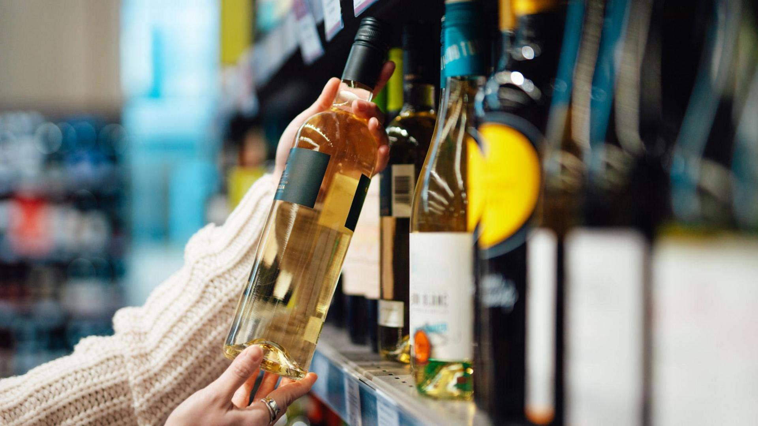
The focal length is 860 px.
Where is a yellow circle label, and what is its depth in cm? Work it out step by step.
Position in the image: (506, 182)
Opposite edges: (503, 240), (511, 127)
Apparent size = √((511 − 503)² + (240 − 127)²) = 113 px
Real size ≈ 7.3 cm
Depth = focal length × real size / apparent size = 860 × 7.3 / 113 = 55.6 cm
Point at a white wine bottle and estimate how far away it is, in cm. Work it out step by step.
Position in the image: (312, 221)
Opposite edges: (266, 369), (378, 20)
Apparent size = √((378 − 266)² + (369 − 20)²) = 367 px
Real size ≈ 29.9 cm
Depth = focal length × real size / apparent size = 860 × 29.9 / 367 = 70.1 cm
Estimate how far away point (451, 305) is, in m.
0.63
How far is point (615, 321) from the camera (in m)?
0.50
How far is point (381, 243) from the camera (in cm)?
80.2
